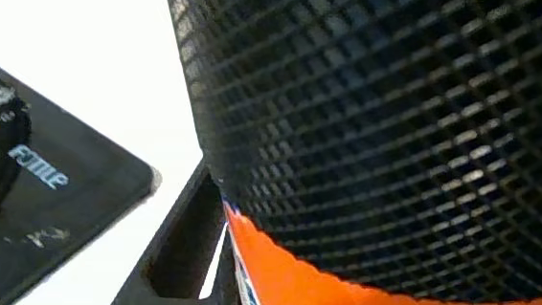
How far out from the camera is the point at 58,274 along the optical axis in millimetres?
201

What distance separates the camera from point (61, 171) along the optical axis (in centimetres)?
23.0

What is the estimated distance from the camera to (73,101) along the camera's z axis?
0.26 metres

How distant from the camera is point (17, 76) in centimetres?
28.1

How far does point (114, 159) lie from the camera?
23.1 centimetres

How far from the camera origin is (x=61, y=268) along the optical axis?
0.666 feet
